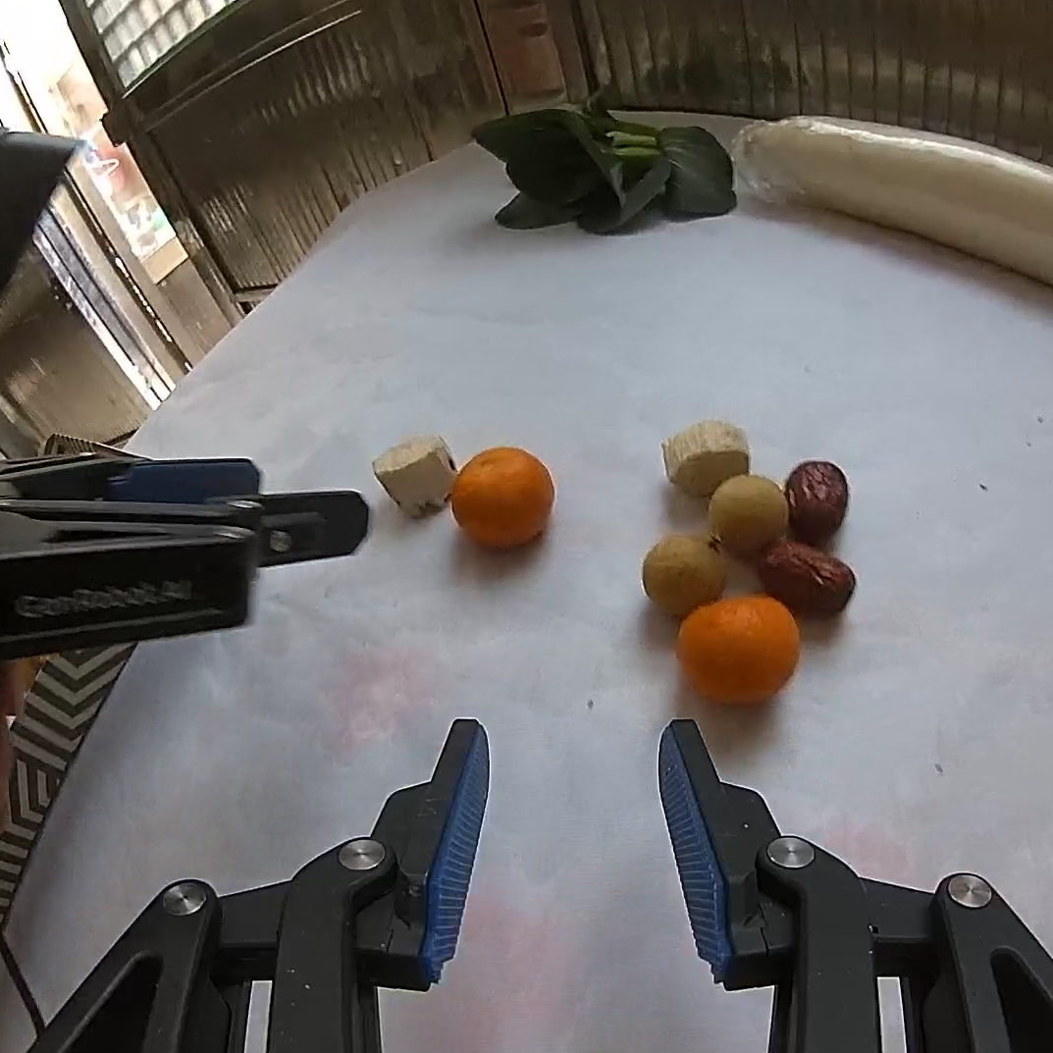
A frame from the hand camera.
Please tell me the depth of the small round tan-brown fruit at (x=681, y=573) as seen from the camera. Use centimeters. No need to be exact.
16cm
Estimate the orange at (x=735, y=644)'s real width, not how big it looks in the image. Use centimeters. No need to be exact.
3cm
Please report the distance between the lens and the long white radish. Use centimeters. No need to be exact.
21cm
